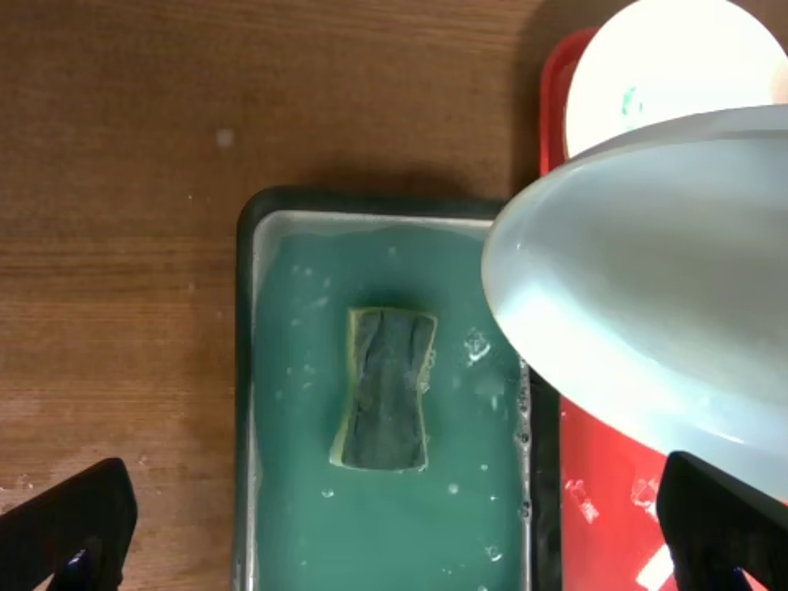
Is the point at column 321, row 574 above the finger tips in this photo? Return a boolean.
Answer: False.
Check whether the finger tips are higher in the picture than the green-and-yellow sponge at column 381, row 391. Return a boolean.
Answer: False.
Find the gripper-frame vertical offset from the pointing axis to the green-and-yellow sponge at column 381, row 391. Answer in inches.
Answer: Shift 4.1 in down.
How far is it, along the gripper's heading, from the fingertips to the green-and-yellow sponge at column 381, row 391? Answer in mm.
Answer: Roughly 169 mm ahead of the tips.
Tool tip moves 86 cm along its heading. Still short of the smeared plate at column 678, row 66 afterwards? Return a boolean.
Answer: false
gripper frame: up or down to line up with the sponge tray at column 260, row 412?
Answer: You'd move down.
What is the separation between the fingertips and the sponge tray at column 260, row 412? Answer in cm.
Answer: It measures 23.4 cm.
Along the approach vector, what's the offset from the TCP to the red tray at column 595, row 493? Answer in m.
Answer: That'd be 0.192 m.
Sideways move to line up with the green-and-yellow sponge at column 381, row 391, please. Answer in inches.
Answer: Looks like 0.4 in to the left.
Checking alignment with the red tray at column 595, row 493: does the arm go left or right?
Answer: Right for the red tray at column 595, row 493.
